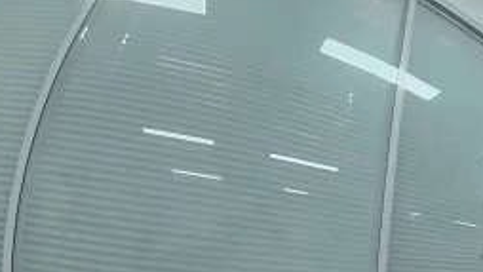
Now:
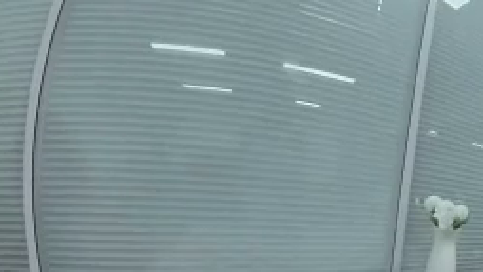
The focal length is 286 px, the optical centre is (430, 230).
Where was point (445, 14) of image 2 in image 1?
[413, 104]
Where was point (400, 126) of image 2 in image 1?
[373, 221]
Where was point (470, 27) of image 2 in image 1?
[438, 117]
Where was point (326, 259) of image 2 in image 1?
out of view
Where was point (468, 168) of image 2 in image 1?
[444, 255]
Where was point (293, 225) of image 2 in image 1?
out of view
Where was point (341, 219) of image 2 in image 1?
out of view
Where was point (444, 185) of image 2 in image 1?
out of view
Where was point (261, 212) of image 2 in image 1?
out of view
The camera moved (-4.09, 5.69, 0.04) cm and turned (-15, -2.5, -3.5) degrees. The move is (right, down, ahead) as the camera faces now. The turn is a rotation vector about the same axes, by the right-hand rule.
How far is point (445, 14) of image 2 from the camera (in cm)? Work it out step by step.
In image 1: (413, 104)
Lens distortion: too large to triangulate
Depth by eye ~ 89.4 cm
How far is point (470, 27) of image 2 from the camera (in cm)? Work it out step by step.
In image 1: (438, 117)
Lens distortion: too large to triangulate
Depth by eye ~ 96.1 cm
